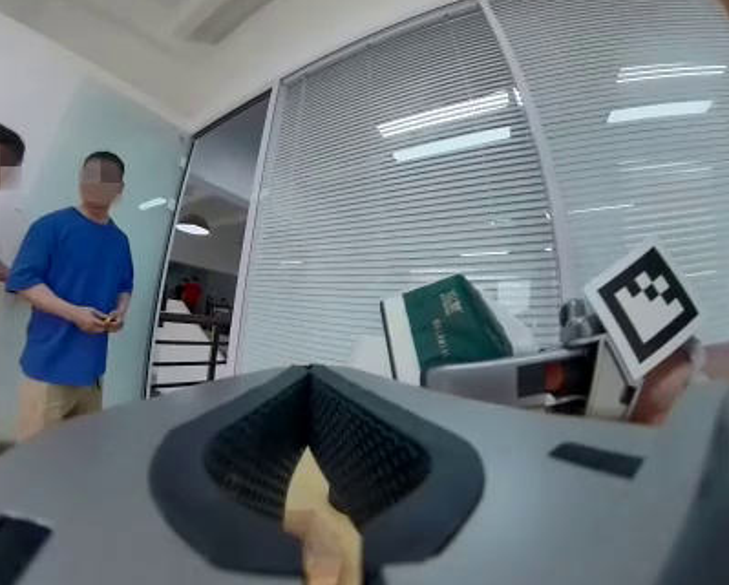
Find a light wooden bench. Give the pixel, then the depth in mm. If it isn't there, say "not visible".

not visible

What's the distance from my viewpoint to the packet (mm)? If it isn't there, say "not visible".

217mm

